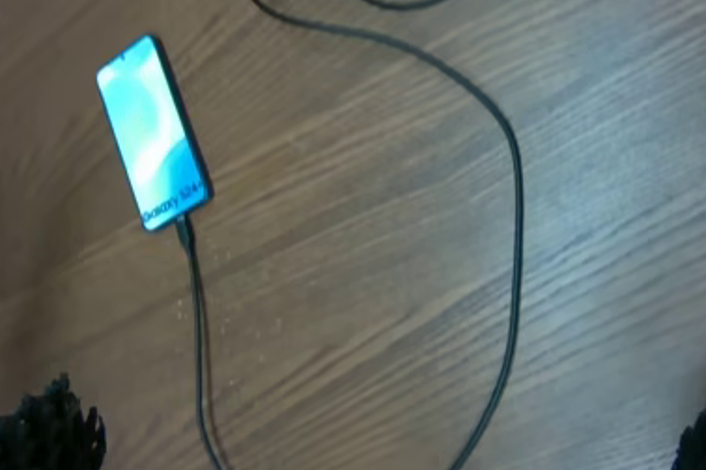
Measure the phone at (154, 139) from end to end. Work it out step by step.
Physical size ≈ 15.5 cm
Edge pixels: (125, 50), (180, 215)
Apparent size = √((180 - 125)² + (215 - 50)²) = 174 px
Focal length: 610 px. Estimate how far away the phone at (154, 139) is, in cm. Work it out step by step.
Distance = focal length × physical size / apparent size = 610 × 15.5 / 174 = 54.3 cm
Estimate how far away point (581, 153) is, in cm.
38.7
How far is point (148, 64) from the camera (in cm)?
51.5
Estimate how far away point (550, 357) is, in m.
0.392
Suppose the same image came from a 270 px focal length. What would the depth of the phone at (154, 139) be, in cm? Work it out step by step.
Distance = focal length × physical size / apparent size = 270 × 15.5 / 174 = 24.1 cm
